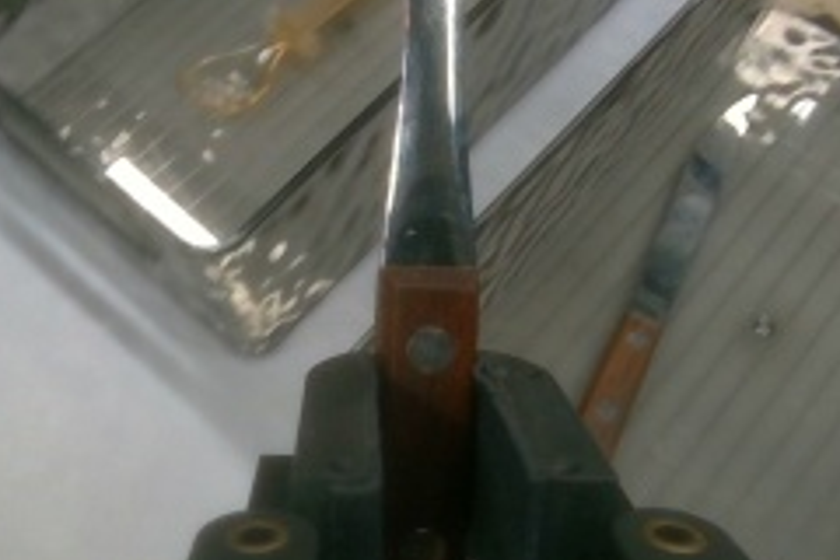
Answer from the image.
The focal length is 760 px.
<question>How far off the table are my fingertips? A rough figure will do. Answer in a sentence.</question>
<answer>To bring its tips level with the table, the hand must descend 5 inches.</answer>
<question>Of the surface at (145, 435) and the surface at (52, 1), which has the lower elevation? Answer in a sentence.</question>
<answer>The one that's lower is the surface at (145, 435).</answer>
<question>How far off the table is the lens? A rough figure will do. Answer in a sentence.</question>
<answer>The camera is 9 inches above the table.</answer>
